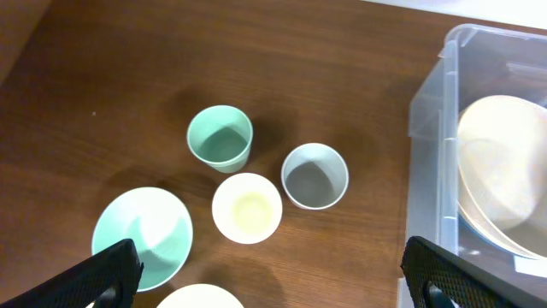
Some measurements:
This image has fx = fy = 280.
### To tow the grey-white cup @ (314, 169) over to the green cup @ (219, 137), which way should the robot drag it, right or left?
Left.

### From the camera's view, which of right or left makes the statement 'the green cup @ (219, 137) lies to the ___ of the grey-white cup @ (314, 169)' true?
Left.

